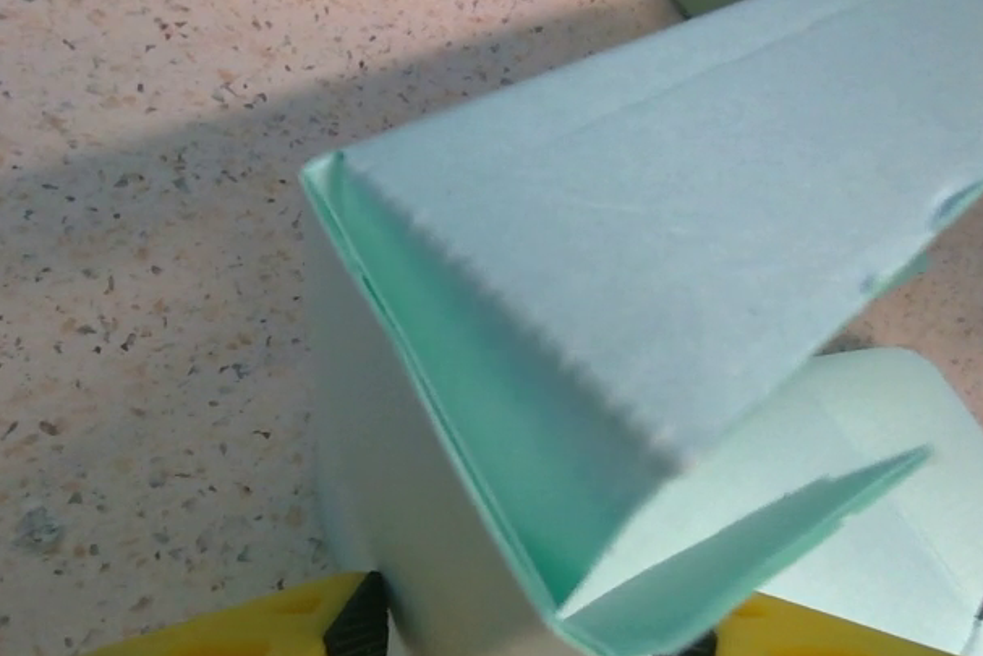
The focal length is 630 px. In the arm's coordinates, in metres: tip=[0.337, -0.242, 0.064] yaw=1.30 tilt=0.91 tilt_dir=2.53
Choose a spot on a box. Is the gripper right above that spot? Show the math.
Box: pixel (674, 230)
Where the gripper would land: (428, 610)
Gap right in the picture ~ -0.008 m, ignoring height (the point only appears right of the landing spot because of the viewpoint)
Gap up in the picture ~ 0.030 m
Picture right, in the arm's axes = (cos(yaw), sin(yaw)) = (cos(1.30), sin(1.30)) = (0.267, 0.964)
Picture up, in the arm's axes = (-sin(yaw), cos(yaw)) = (-0.964, 0.267)
Move = gap right * picture right + gap up * picture up = -0.008 * (0.267, 0.964) + 0.030 * (-0.964, 0.267) = (-0.031, 0.000) m
New position = tip + move = (0.337, -0.242) + (-0.031, 0.000) = (0.306, -0.242) m
Length of the move = sqrt((-0.031)**2 + 0.000**2) = 0.031 m
Lined up (within 0.02 m)? 0.031 >= 0.02, so no
